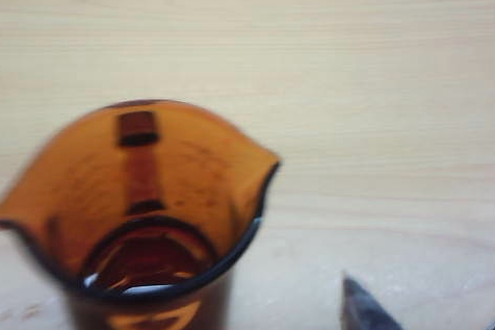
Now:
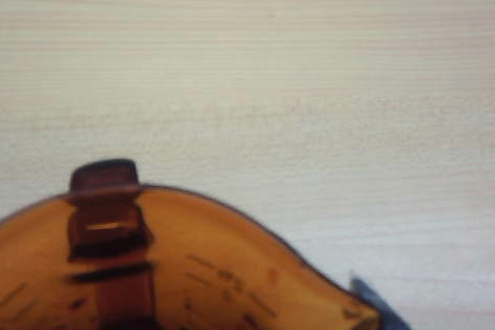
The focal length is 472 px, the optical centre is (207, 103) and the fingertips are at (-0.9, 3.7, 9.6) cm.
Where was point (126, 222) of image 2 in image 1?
[146, 128]
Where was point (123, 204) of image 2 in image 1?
[147, 114]
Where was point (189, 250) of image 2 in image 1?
[182, 137]
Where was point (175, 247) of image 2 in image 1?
[174, 137]
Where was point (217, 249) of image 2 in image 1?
[197, 133]
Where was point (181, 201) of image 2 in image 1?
[177, 107]
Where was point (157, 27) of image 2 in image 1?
[162, 34]
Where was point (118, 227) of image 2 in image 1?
[141, 131]
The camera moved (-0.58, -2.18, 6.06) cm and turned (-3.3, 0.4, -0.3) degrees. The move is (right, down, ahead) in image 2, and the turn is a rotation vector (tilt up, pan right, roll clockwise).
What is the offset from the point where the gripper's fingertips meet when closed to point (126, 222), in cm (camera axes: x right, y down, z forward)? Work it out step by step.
Match in image 1: (146, 128)
Lens distortion: small
Without the rotation = (146, 128) rotated by (3.3, -0.4, 0.3) degrees = (143, 100)
Disparity in y = 100 - 222 = -122 px
Pixels from centre = 100 - 103 = -3 px
Depth = (focal length * move down - pixels from centre * move ahead) / disparity = (472 * (-2.18) - (-3) * 6.06) / (-122) = (-1028.96 - (-18.18)) / (-122) = -1010.78 / (-122) = 8.3 cm
Right of the camera = (x - centre x) * depth / focal length = (126 - 207) * 8.3 / 472 = -1.4 cm
Down from the camera = (y - centre y) * depth / focal length = (222 - 103) * 8.3 / 472 = 2.1 cm
Offset = (right, down, depth) - fingertips = (-1.4, 2.1, 8.3) - (-0.9, 3.7, 9.6) = (-0.5, -1.6, -1.3) cm
Is that point where the fingertips would close? no
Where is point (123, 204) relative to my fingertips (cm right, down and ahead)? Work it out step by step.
Match in image 1: (147, 114)
Lens distortion: small
Without the rotation = (147, 114) rotated by (3.3, -0.4, 0.3) degrees = (144, 86)
Disparity in y = 86 - 204 = -118 px
Pixels from centre = 86 - 103 = -17 px
Depth = (focal length * move down - pixels from centre * move ahead) / disparity = (472 * (-2.18) - (-17) * 6.06) / (-118) = (-1028.96 - (-103.02)) / (-118) = -925.94 / (-118) = 7.8 cm
Right of the camera = (x - centre x) * depth / focal length = (123 - 207) * 7.8 / 472 = -1.4 cm
Down from the camera = (y - centre y) * depth / focal length = (204 - 103) * 7.8 / 472 = 1.7 cm
Offset = (right, down, depth) - fingertips = (-1.4, 1.7, 7.8) - (-0.9, 3.7, 9.6) = (-0.5, -2.0, -1.8) cm
Is that point where the fingertips would close? no
